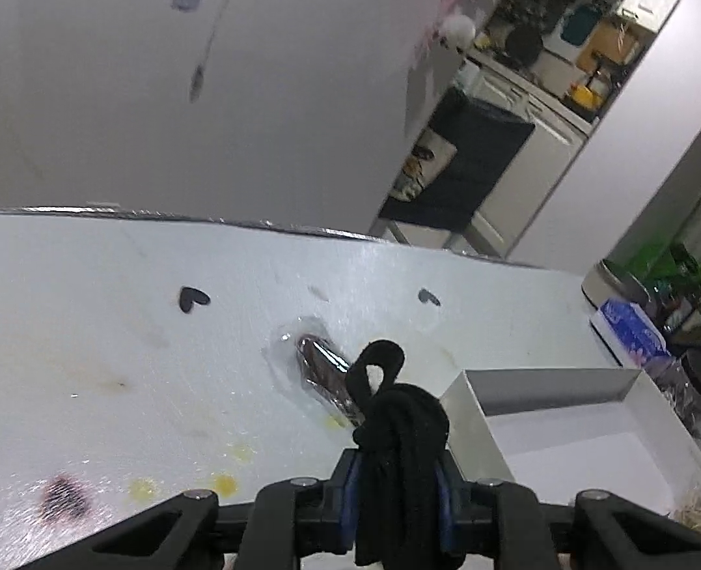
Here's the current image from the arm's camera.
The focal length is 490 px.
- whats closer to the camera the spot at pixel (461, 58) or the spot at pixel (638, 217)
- the spot at pixel (461, 58)
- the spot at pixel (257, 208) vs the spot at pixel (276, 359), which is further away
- the spot at pixel (257, 208)
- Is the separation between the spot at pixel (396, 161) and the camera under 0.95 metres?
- no
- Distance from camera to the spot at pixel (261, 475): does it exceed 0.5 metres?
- no
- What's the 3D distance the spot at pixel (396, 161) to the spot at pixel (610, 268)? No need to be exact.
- 0.69 metres
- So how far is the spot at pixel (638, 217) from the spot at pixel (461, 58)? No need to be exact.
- 1.11 metres
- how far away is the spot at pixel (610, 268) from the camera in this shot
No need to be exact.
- 0.74 metres
